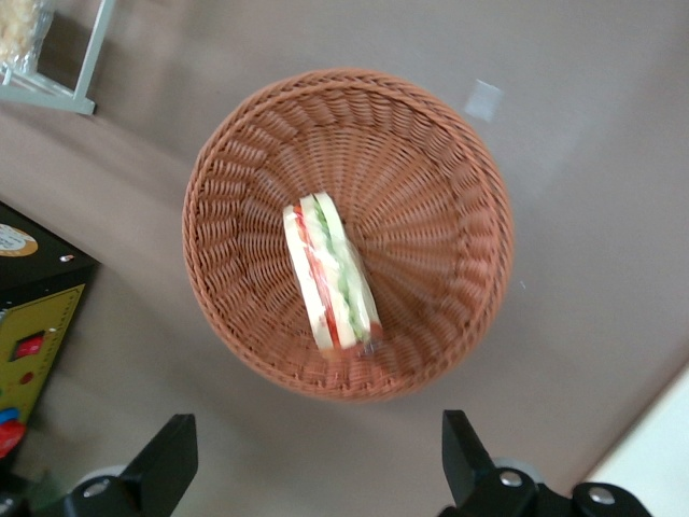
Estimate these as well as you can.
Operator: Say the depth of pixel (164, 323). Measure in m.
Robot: Close to 0.468 m.
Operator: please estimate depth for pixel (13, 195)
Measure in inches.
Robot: Around 18.2 in.
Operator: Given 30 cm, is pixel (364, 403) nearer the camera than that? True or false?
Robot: false
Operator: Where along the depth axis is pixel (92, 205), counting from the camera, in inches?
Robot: Maybe 17.8 in.
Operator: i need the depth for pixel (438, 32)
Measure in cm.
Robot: Roughly 37.3 cm from the viewpoint.
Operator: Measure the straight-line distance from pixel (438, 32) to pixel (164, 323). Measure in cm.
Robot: Roughly 40.9 cm in a straight line.
